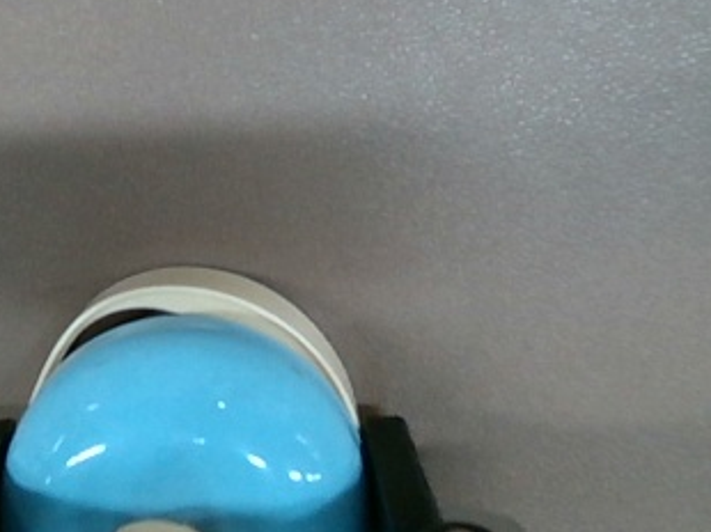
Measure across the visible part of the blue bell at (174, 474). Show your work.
True size ≈ 5.1 cm
Endpoints: (8, 474), (361, 474)
Size in pixels = 361 − 8 = 353 px
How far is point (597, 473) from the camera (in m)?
0.152
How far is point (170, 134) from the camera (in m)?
0.156
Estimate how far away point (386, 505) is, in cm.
12.6
